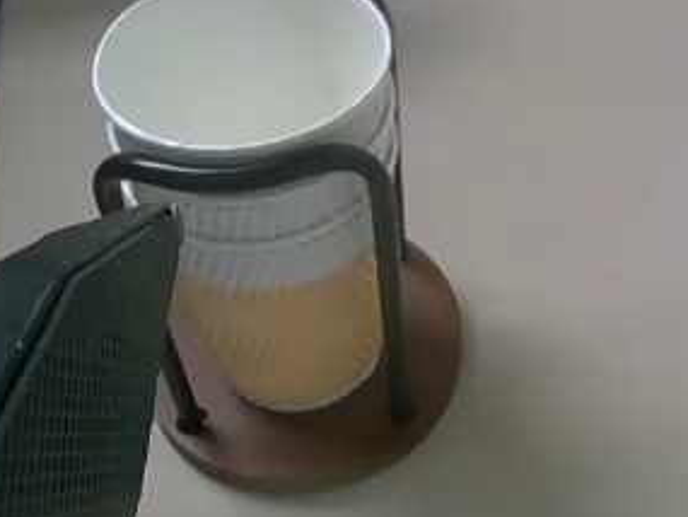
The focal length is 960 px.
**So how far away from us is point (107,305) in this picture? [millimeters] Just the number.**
84

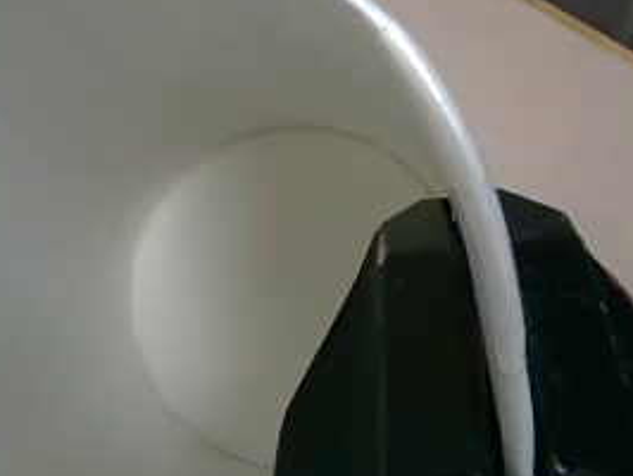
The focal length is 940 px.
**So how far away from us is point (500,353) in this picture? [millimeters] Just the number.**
66

